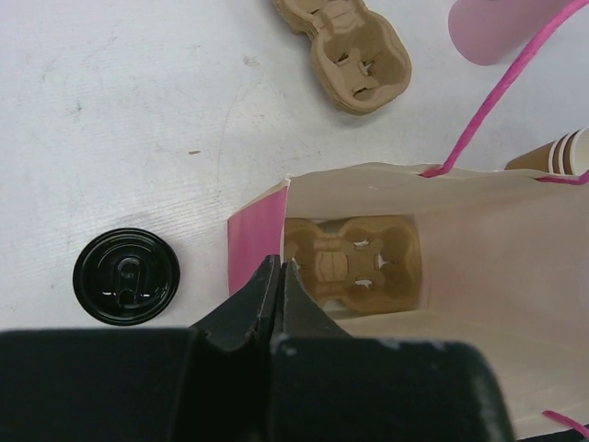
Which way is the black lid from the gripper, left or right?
Left, that's it.
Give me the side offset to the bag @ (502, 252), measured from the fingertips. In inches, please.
I'd say 7.5 inches right.
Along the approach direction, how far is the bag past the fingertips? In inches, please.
Still 4.1 inches.
